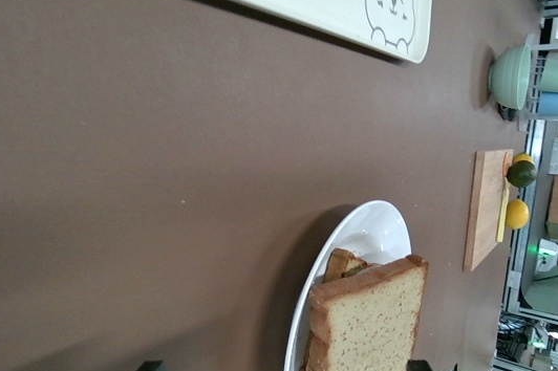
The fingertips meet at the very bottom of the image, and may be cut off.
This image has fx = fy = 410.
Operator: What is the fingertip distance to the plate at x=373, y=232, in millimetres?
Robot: 231 mm.
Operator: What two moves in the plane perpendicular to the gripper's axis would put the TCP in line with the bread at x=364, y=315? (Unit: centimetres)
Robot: Shift 4.9 cm right and 2.8 cm down.
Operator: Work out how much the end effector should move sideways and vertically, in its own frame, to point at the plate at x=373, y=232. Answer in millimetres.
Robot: Move 67 mm right and 28 mm up.
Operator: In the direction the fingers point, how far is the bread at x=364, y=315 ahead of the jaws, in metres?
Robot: Approx. 0.145 m.
